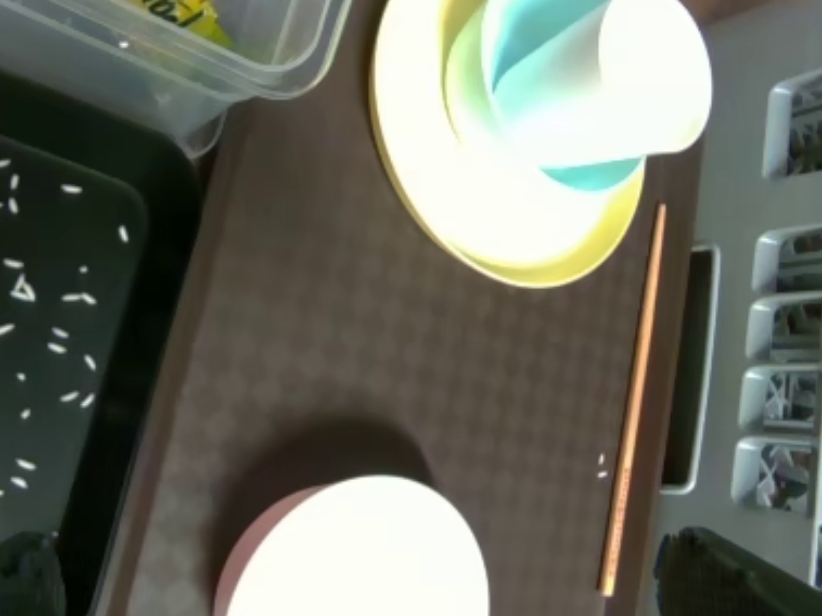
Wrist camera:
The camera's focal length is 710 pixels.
the small white cup at column 645, row 68 distance from fingertips: 28.8 cm.
the yellow-green plate at column 460, row 165 L/R of the gripper: Right.
the light blue cup at column 530, row 9 offset left or right of the gripper: 8.8 cm right.
tool tip to the light blue cup at column 530, row 9 along axis: 32.2 cm.
remaining stroke from the fingertips to the white bowl at column 352, row 591: 16.3 cm.
forward TCP travel left to the yellow-green plate at column 460, row 165: 29.2 cm.
